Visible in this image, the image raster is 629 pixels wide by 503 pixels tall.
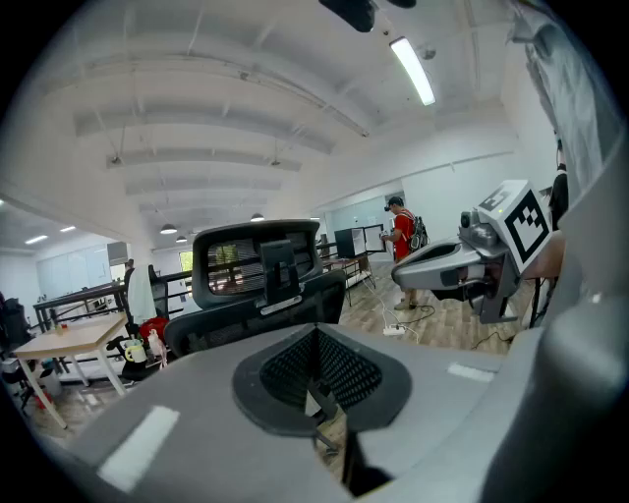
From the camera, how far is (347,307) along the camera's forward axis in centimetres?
224.6

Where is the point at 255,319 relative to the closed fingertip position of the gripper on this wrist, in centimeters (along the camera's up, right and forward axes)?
(-8.8, -12.9, 16.6)

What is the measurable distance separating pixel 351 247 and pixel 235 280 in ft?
7.074

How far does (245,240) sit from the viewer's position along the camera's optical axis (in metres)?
0.271

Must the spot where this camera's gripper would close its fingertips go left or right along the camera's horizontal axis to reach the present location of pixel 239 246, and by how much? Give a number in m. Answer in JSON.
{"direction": "left", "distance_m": 0.154}

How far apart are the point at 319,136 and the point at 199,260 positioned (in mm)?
4150

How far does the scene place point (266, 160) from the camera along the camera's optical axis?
3.901 m

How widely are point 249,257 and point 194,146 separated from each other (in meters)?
4.305

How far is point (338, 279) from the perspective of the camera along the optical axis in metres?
0.443

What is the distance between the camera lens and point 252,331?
27.5 centimetres

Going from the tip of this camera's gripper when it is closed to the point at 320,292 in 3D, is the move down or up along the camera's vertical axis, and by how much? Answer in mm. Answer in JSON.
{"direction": "down", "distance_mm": 58}

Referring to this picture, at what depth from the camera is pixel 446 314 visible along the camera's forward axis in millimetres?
1400

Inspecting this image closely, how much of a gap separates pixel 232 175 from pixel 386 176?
443.8 cm

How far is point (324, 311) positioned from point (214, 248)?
0.341 metres

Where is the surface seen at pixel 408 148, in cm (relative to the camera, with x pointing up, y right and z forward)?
(208.7, 191.3, 235.9)

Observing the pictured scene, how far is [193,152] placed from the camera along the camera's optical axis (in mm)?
2639

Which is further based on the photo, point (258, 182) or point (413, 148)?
point (258, 182)

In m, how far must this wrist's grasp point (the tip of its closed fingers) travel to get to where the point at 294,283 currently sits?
0.181

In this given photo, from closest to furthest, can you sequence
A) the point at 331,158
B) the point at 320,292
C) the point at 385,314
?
the point at 320,292
the point at 385,314
the point at 331,158

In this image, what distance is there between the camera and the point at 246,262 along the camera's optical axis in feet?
0.931

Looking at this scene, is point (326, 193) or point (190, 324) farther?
point (326, 193)

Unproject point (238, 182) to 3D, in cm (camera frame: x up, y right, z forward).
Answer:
(233.4, -255.8, 442.5)

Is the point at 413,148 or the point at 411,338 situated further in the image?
the point at 413,148

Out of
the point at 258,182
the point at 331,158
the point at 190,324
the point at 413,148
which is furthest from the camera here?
the point at 258,182

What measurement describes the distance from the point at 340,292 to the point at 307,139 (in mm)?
4033

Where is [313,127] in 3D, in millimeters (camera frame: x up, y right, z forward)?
(2860, -26, 2827)

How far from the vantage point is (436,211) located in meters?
2.284
